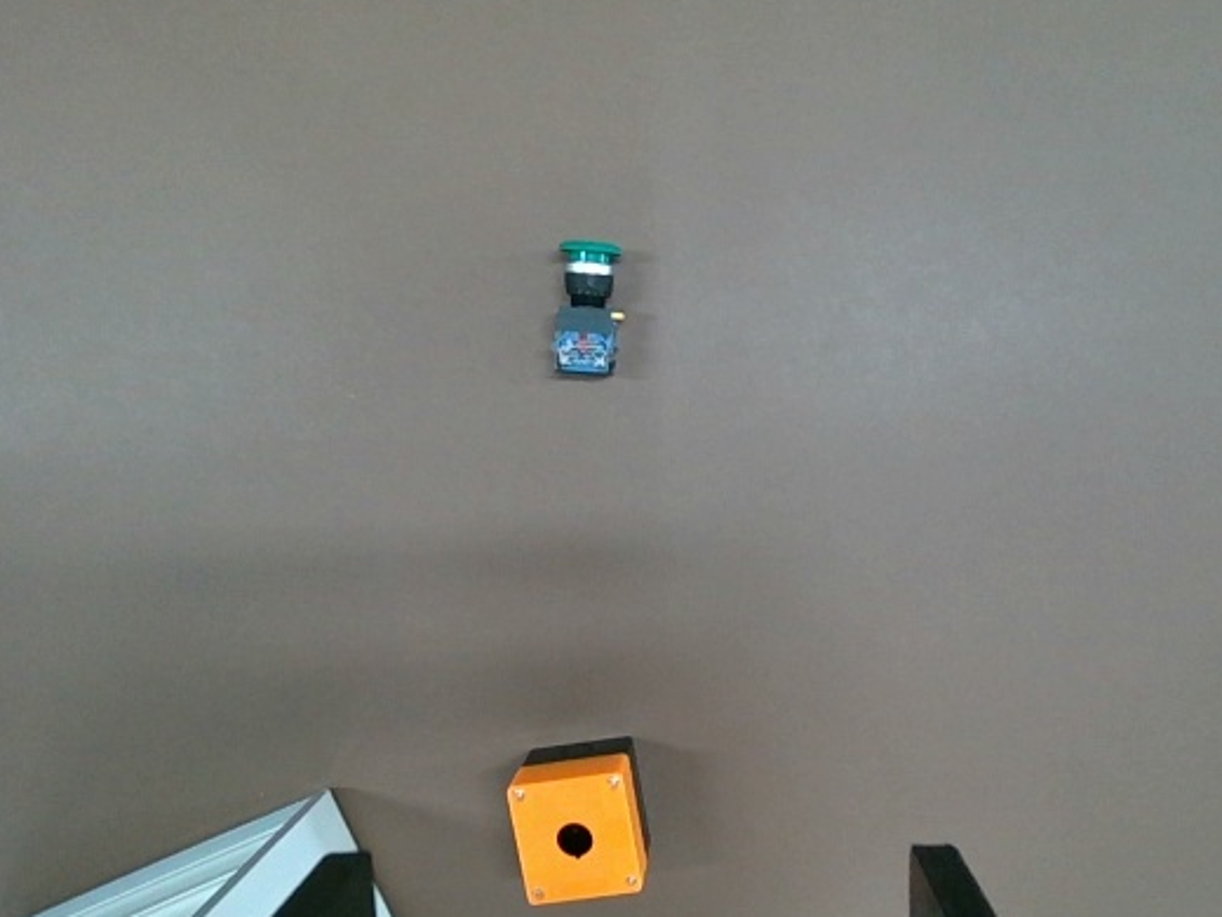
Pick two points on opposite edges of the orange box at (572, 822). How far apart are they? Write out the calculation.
Real size ≈ 7.9 cm
Edge pixels: (514, 831), (642, 812)
Size in the image = √((642 - 514)² + (831 - 812)²) = 129 px
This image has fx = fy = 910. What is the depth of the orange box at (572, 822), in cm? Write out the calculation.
Depth = focal length × real size / size in the image = 910 × 7.9 / 129 = 55.7 cm
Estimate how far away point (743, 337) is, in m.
0.57
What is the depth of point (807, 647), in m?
0.60
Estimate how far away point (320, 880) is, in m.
0.14
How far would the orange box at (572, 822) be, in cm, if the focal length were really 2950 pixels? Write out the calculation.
Depth = focal length × real size / size in the image = 2950 × 7.9 / 129 = 180.7 cm
